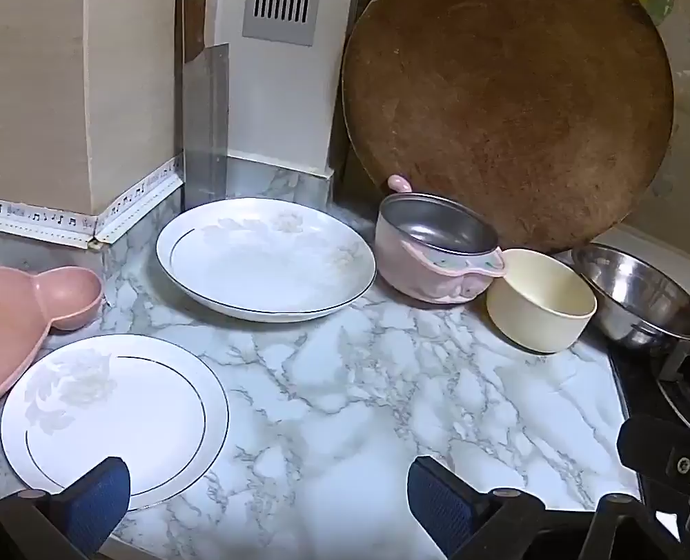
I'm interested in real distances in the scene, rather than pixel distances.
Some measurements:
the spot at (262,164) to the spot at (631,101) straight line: 43.9 centimeters
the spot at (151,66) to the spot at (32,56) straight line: 11.8 centimeters
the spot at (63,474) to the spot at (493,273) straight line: 38.8 centimeters
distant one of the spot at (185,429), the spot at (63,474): The spot at (185,429)
